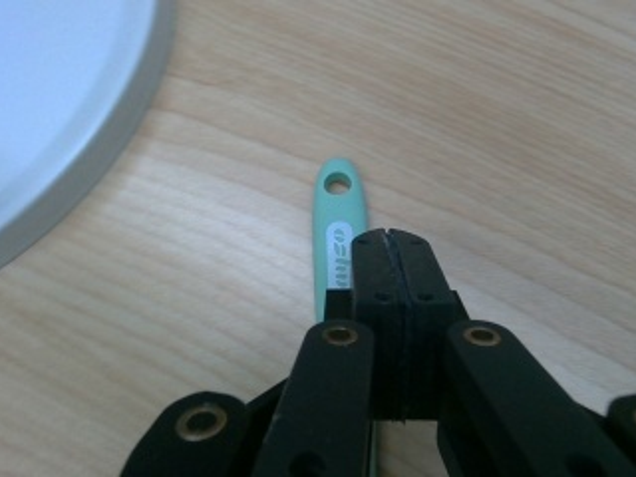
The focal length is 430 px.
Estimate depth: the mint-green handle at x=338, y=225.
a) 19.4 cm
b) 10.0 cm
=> b
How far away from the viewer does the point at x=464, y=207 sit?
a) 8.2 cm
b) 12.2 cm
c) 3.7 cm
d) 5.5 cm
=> b
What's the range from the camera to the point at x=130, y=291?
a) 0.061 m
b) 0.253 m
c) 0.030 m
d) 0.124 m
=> d
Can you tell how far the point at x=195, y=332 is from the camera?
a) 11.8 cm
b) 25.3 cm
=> a
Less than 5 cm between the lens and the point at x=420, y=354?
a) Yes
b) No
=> b
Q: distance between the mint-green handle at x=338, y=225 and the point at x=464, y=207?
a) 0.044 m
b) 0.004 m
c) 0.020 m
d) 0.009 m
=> a
